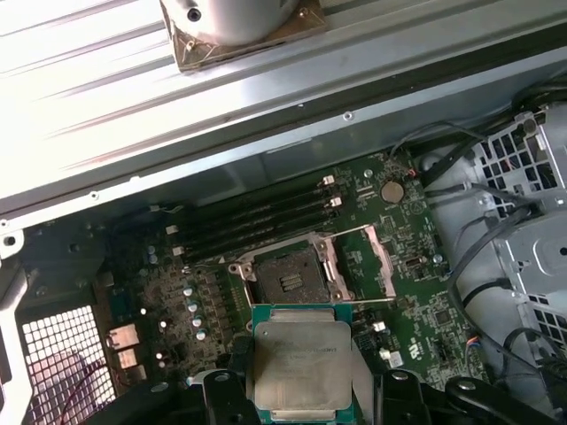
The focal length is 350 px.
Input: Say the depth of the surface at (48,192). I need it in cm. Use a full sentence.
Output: The camera sees the surface at (48,192) at a depth of 18.2 centimetres.
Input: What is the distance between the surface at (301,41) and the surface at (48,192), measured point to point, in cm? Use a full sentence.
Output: A string stretched from the surface at (301,41) to the surface at (48,192) would measure 28.6 centimetres.
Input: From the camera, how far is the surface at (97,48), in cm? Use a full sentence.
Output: The surface at (97,48) is at a depth of 37.3 centimetres.
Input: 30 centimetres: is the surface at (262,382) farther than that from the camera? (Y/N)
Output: N
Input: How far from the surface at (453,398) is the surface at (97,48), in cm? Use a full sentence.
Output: A straight line from the surface at (97,48) to the surface at (453,398) would be 43.5 centimetres long.
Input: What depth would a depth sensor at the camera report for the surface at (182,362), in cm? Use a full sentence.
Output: From the lens, the surface at (182,362) is about 31.9 centimetres away.
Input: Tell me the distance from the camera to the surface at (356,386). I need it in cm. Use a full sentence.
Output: The distance from the camera to the surface at (356,386) is 14.3 centimetres.
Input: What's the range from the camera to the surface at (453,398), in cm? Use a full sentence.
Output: The surface at (453,398) is at a depth of 10.4 centimetres.
